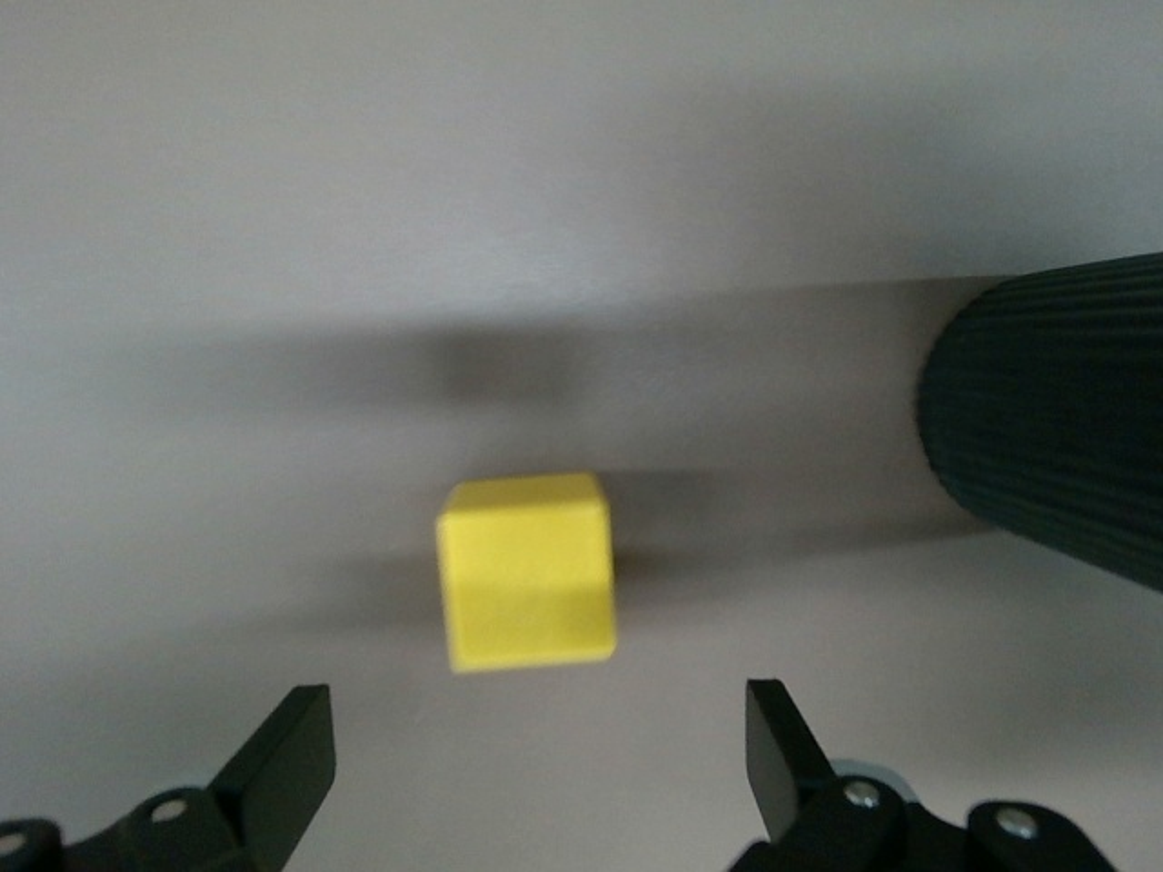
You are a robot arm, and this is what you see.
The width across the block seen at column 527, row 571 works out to 5.2 centimetres.
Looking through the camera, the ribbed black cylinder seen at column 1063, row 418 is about 19.2 centimetres away.
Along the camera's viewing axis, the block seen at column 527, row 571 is 21.3 centimetres out.
